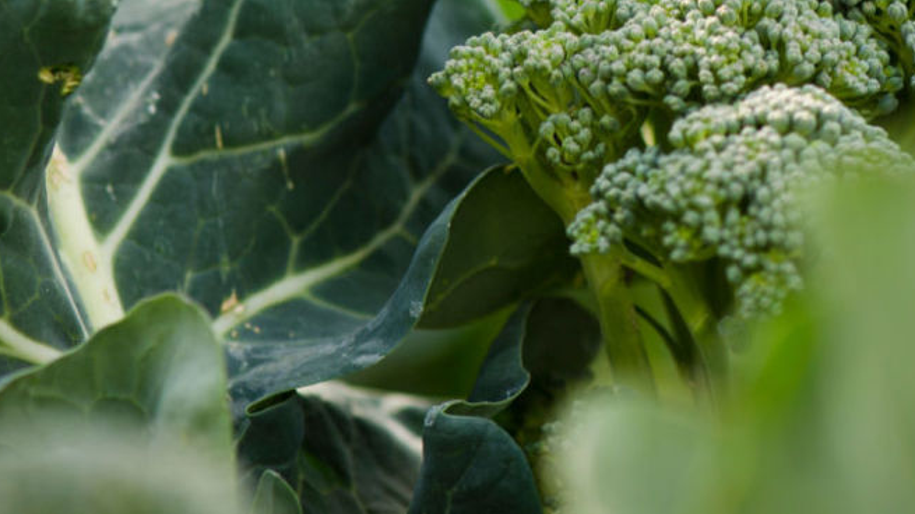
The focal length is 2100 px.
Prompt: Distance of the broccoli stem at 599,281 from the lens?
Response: 43.0 centimetres.

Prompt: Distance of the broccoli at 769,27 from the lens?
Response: 41.0 centimetres.

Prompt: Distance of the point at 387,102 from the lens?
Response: 49.6 centimetres.

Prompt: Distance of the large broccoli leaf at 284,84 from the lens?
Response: 48.1 centimetres.

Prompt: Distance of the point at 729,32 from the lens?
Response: 40.6 centimetres.

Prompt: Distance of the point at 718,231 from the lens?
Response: 38.2 centimetres.

